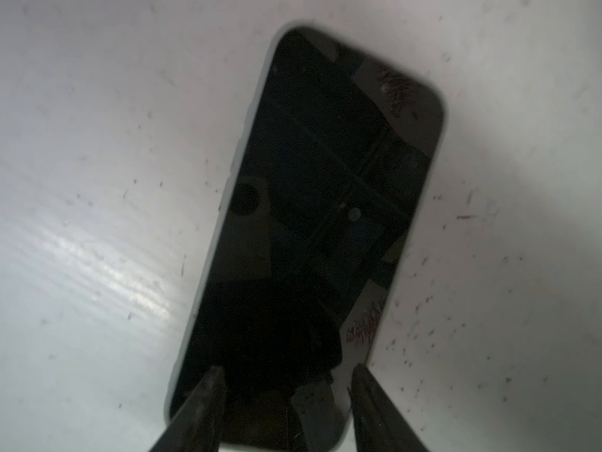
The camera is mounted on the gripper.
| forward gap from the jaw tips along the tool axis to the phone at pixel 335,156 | 3.9 cm. |
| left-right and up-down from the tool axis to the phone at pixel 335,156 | 1.9 cm to the right, 6.6 cm up. |
